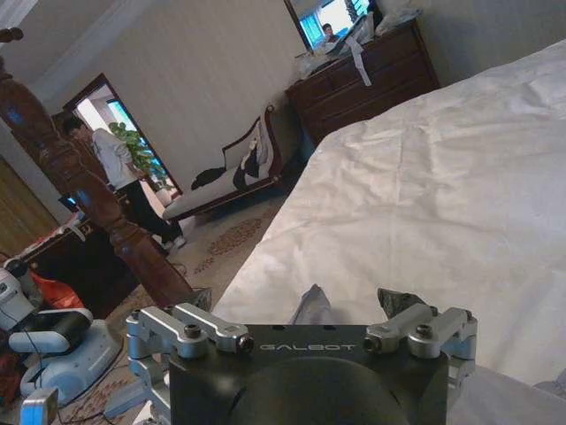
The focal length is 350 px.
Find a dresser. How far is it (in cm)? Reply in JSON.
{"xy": [332, 99], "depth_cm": 303.0}
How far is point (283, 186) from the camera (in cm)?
341.6
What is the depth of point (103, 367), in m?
2.111
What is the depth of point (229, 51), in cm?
359.4
